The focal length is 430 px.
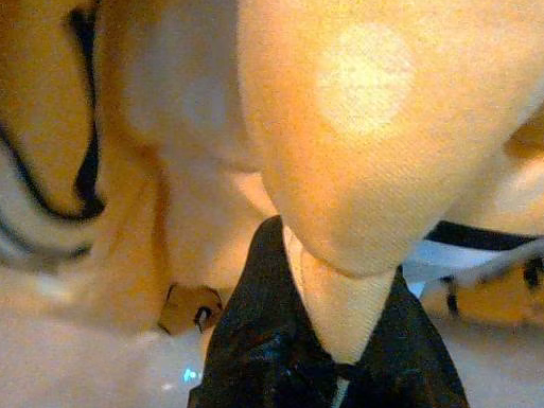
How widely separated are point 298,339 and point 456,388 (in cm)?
2.5

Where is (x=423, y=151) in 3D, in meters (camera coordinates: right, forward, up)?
(0.019, 0.053, 0.007)

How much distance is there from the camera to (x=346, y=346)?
0.06 metres

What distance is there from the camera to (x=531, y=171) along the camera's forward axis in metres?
0.09

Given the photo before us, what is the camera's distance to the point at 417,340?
6.2 cm

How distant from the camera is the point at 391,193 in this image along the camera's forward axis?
0.05m

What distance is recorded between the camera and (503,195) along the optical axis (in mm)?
92

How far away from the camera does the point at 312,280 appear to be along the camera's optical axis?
61 mm

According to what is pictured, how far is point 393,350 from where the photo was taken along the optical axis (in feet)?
0.20

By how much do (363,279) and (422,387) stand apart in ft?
0.06

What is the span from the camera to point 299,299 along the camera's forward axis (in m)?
0.06

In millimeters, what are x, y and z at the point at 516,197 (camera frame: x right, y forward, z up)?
(53, 92, 1)

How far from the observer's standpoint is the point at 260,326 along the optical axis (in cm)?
6.1

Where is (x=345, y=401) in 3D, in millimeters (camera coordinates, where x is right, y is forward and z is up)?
(11, 64, -30)
